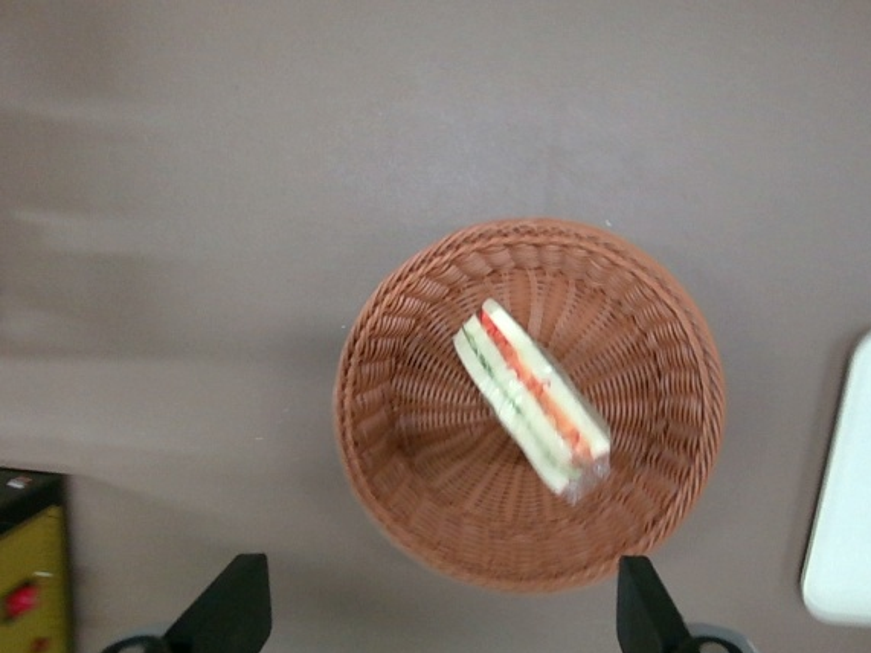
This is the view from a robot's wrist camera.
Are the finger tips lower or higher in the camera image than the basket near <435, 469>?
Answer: lower
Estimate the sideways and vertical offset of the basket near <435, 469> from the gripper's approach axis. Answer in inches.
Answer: left 1.3 in and down 3.3 in
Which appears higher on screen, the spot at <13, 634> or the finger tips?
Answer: the finger tips
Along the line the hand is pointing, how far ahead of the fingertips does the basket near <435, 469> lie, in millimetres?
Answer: approx. 328 mm
